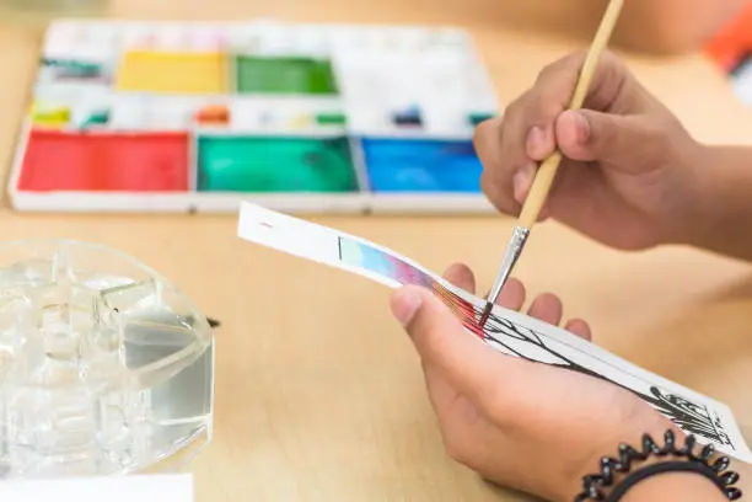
The object referred to as the watercolor paint set seen at (252, 119) is roughly 0.240 m long.
Seen from the camera, the watercolor paint set seen at (252, 119) lies at a depth of 0.808 m.
